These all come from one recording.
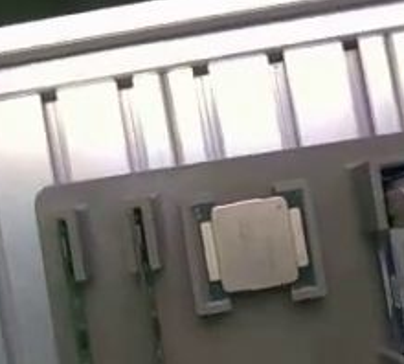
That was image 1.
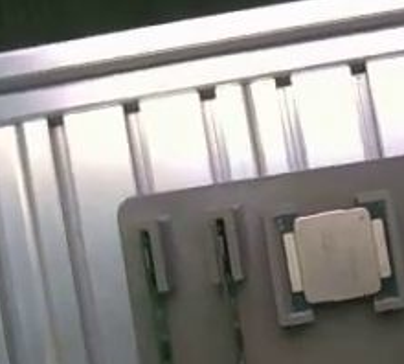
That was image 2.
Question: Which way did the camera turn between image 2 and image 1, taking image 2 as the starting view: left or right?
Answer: Right.

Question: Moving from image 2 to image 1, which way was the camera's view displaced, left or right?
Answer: Right.

